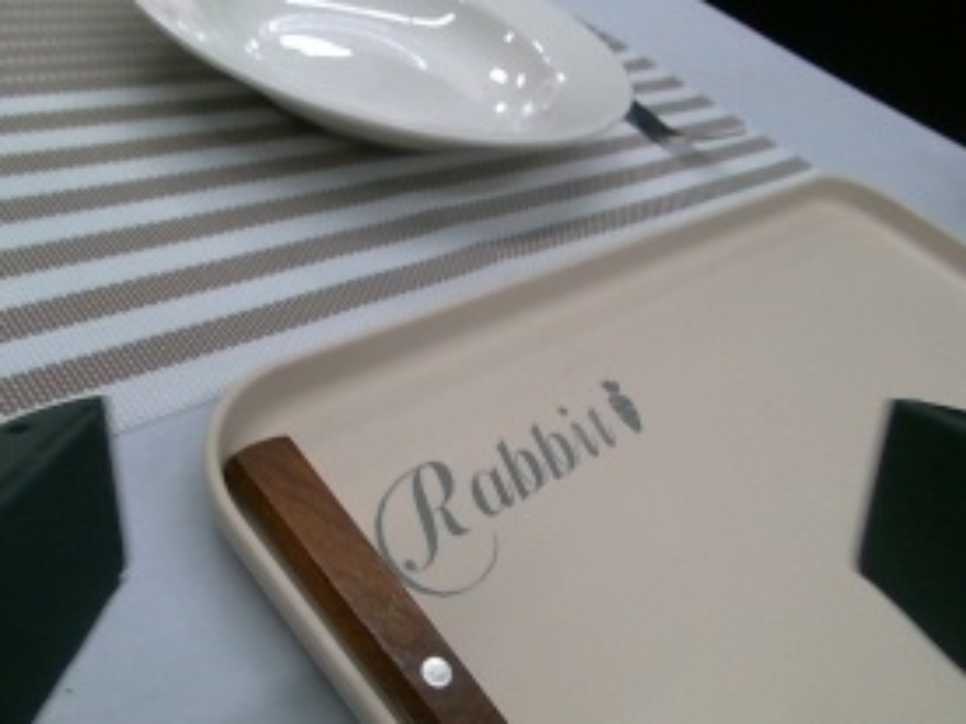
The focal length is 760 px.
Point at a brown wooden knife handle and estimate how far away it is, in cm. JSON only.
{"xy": [386, 631], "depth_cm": 14.2}
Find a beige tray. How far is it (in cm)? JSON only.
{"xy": [726, 697], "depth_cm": 16.7}
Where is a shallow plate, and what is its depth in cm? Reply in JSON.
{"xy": [418, 71], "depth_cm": 35.1}
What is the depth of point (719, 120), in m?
0.431
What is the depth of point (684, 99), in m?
0.440
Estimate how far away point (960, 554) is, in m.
0.082
